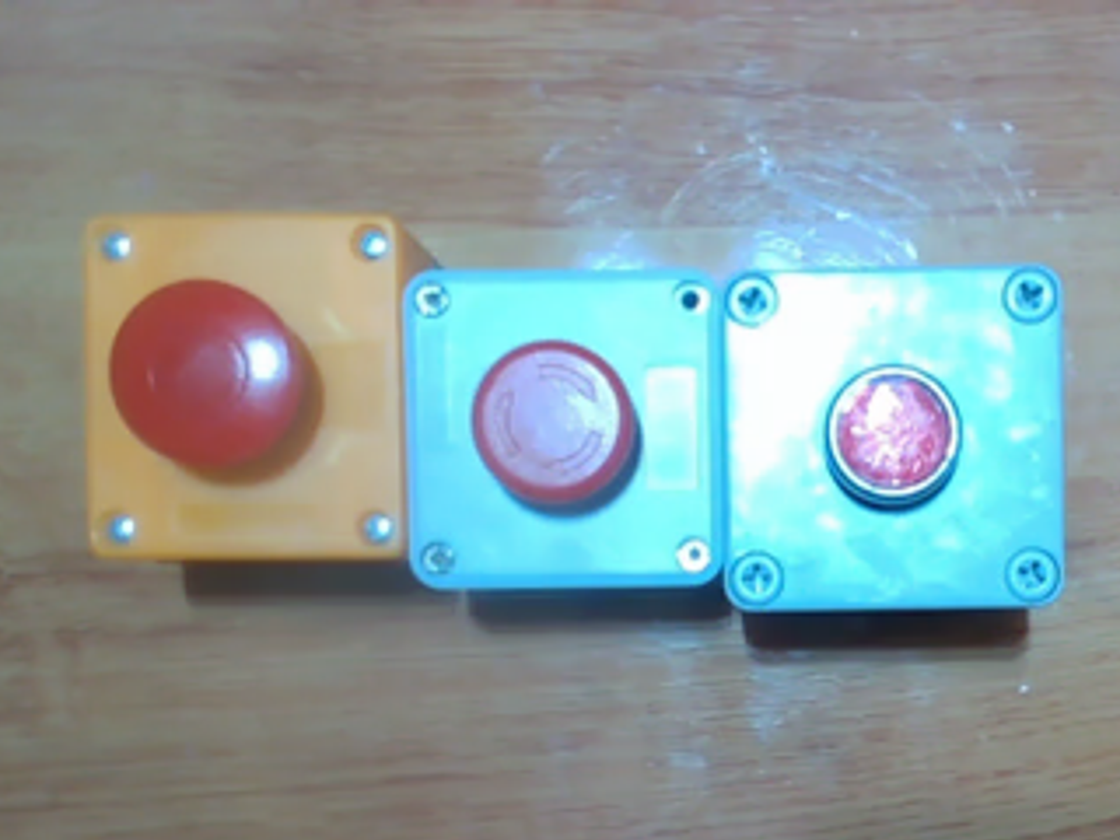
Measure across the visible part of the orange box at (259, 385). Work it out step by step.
Actual span ~ 7.8 cm
Edge pixels: (259, 215), (259, 558)
Span in the image = 558 - 215 = 343 px
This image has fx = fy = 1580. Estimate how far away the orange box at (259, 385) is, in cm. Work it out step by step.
Depth = focal length * actual span / span in the image = 1580 * 7.8 / 343 = 35.9 cm
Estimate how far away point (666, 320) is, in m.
0.358
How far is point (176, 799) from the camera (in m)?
0.430
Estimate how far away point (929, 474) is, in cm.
33.1
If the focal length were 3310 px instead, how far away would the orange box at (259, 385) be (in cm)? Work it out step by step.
Depth = focal length * actual span / span in the image = 3310 * 7.8 / 343 = 75.3 cm
